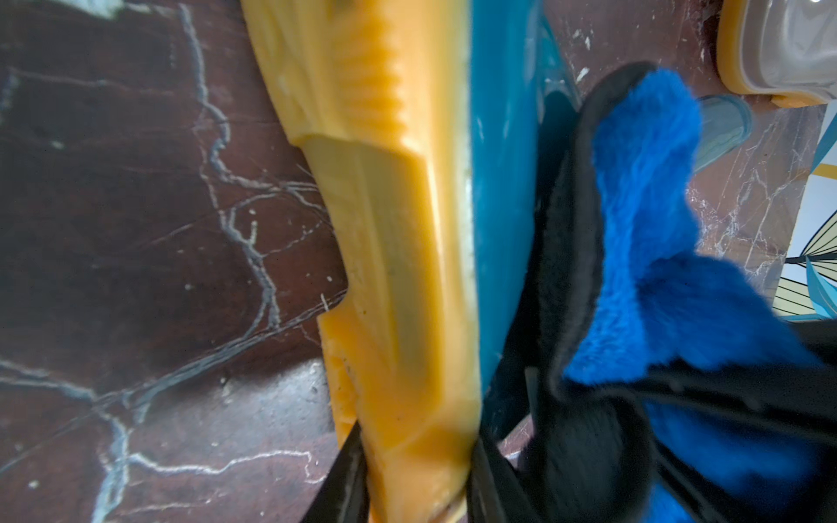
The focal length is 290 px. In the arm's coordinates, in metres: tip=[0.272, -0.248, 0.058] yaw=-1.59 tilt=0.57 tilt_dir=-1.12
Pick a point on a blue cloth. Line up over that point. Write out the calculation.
Blue cloth: pixel (681, 306)
Going straight down, the gripper lands at: (417, 426)
Error right in the picture ≈ 0.063 m
Error up in the picture ≈ 0.040 m
Picture right, in the arm's axes = (cos(yaw), sin(yaw)) = (cos(-1.59), sin(-1.59)) = (-0.019, -1.000)
Picture up, in the arm's axes = (-sin(yaw), cos(yaw)) = (1.000, -0.019)
Move = error right × picture right + error up × picture up = 0.063 × (-0.019, -1.000) + 0.040 × (1.000, -0.019) = (0.039, -0.064) m
Target = tip + move = (0.272, -0.248) + (0.039, -0.064) = (0.311, -0.312) m
Distance to move = √(0.039² + (-0.064)²) = 0.075 m
Lined up to begin with (within 0.02 m)? 0.075 ≥ 0.02, so no
